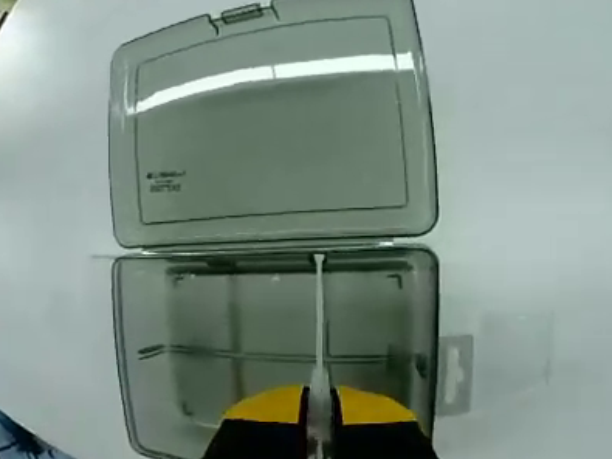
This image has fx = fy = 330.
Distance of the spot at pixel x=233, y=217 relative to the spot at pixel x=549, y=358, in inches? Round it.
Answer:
8 inches
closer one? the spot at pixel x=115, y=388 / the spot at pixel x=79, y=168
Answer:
the spot at pixel x=115, y=388
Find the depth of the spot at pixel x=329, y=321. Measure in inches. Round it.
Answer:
7 inches
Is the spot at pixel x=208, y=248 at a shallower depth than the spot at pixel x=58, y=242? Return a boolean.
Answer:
true
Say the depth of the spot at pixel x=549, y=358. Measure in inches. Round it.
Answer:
6 inches
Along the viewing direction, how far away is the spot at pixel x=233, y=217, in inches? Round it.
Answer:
6 inches
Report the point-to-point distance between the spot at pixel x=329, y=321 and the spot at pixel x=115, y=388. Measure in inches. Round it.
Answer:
7 inches
